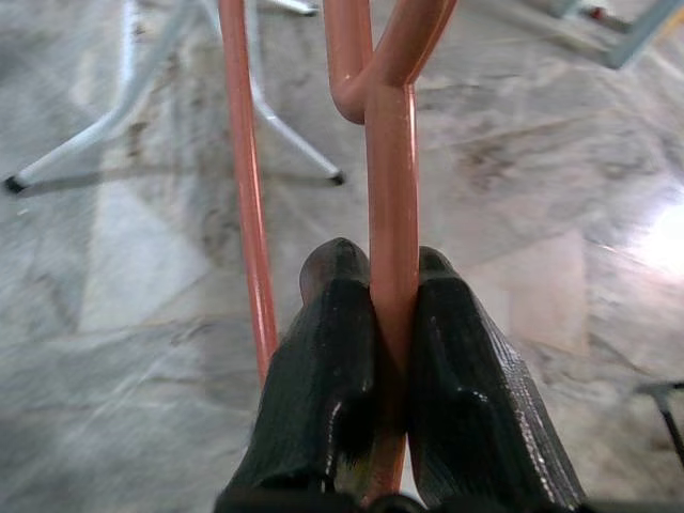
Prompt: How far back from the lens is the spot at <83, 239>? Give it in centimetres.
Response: I'd say 75.5 centimetres.

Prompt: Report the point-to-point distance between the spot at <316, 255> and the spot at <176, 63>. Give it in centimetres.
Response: Straight line: 99.4 centimetres.

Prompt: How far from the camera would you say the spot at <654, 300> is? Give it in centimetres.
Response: 109.0 centimetres.

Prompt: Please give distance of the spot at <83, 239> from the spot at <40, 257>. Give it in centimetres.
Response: Straight line: 6.9 centimetres.

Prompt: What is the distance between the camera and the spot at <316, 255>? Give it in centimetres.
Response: Approximately 9.1 centimetres.

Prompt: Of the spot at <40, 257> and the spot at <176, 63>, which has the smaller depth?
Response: The spot at <40, 257> is the nearer one.

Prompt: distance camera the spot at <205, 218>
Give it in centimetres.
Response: Roughly 82.9 centimetres.

